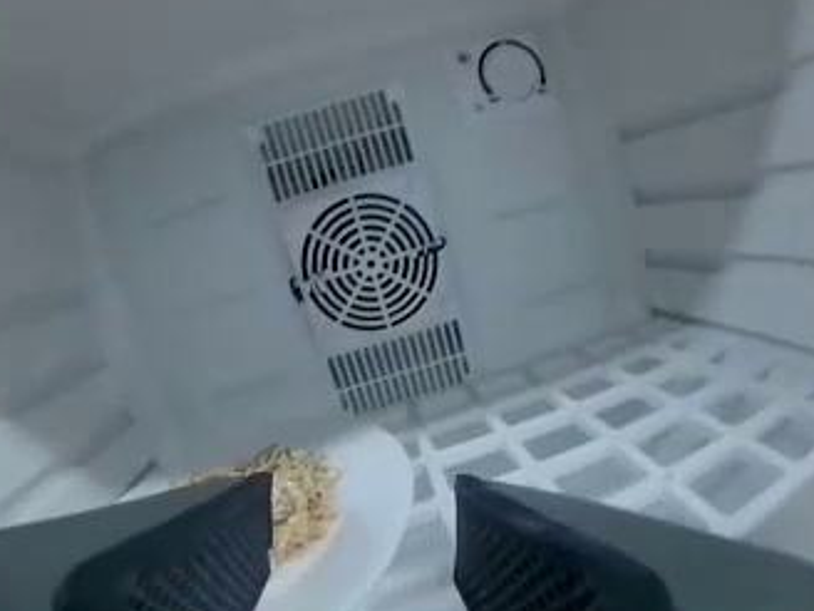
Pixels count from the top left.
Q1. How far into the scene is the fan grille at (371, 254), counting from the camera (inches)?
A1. 8.6

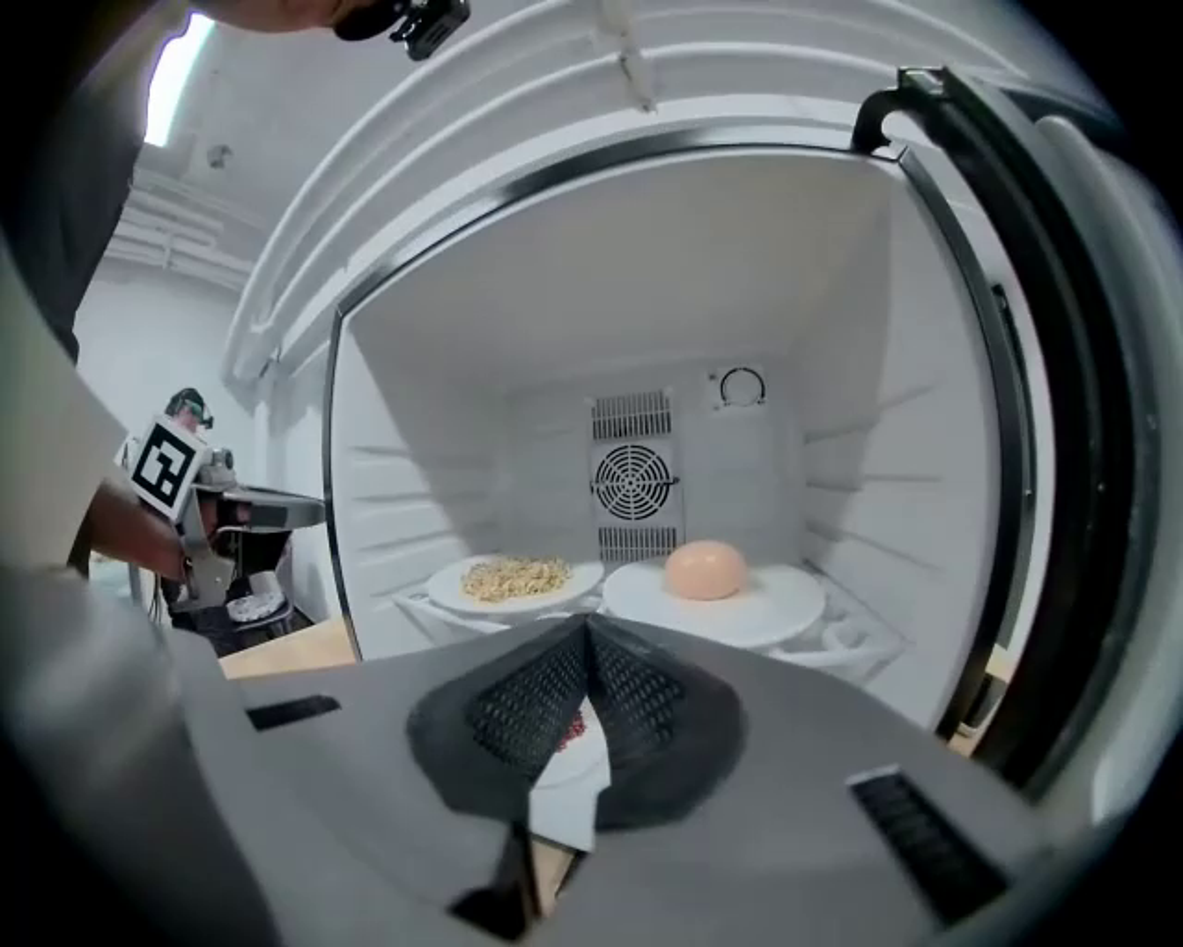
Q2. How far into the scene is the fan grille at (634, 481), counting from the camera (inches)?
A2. 11.9

